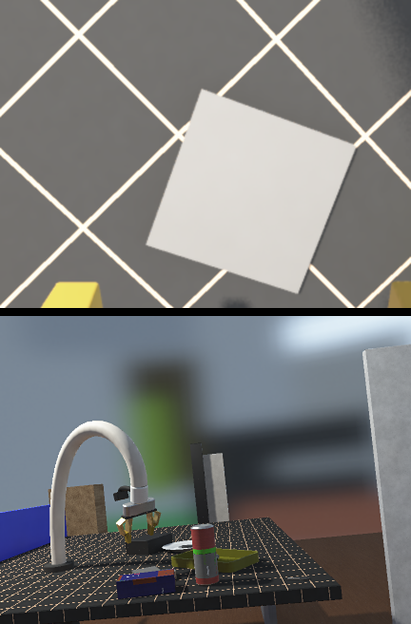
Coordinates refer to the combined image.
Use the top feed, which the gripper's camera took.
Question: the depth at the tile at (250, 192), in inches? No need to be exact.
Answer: The camera is separated from the tile at (250, 192) by 8 inches.

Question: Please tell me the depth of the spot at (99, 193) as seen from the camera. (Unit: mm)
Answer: The spot at (99, 193) appears at a camera distance of 207 millimetres.

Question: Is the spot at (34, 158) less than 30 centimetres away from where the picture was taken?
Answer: Yes

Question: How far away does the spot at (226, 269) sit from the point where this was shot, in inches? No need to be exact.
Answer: The distance from the camera to the spot at (226, 269) is 8 inches.

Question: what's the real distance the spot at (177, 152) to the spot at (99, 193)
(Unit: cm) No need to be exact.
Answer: The estimated distance from the spot at (99, 193) to the spot at (177, 152) is 4 centimetres.

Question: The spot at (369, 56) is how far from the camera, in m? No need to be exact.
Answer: The spot at (369, 56) lies at roughly 0.20 metres from the camera.

